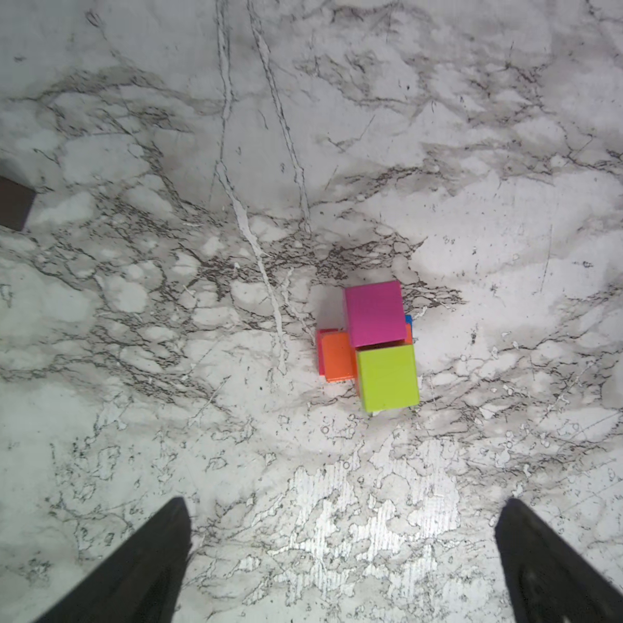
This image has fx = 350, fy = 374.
Prompt: Where in the image can you see a lime cube? If something is missing from the image, reply absent.
Response: (388, 378)

Prompt: In the left-right direction, how far is the magenta cube located at (374, 314) from the fingers? Roughly is fine. Tell me briefly. If something is missing from the image, reply absent.
Response: For the magenta cube located at (374, 314): 2 centimetres right.

